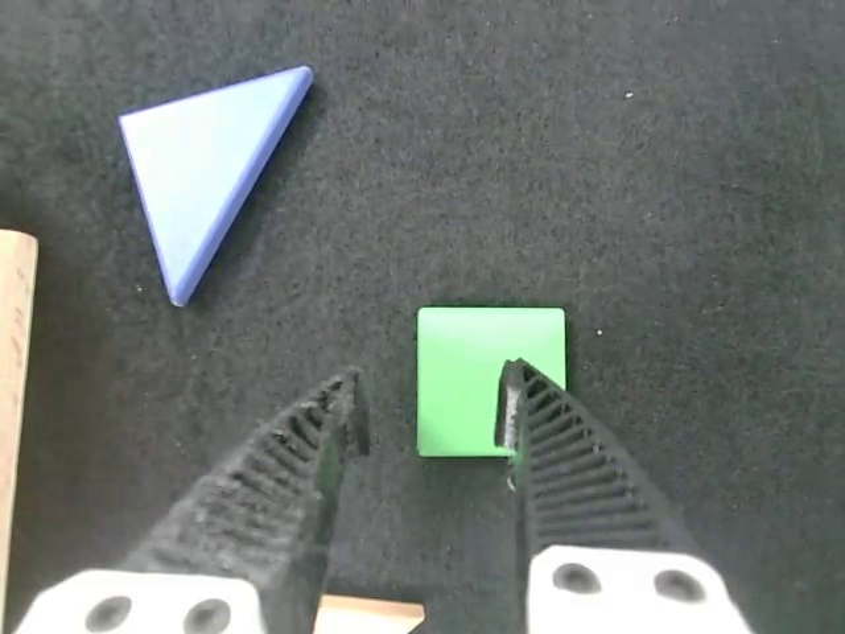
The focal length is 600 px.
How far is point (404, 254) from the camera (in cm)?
15.4
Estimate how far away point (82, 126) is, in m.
0.156
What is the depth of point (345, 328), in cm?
15.2
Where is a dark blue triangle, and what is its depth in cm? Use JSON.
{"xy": [210, 165], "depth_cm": 14.7}
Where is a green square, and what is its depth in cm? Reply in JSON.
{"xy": [483, 363], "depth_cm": 14.4}
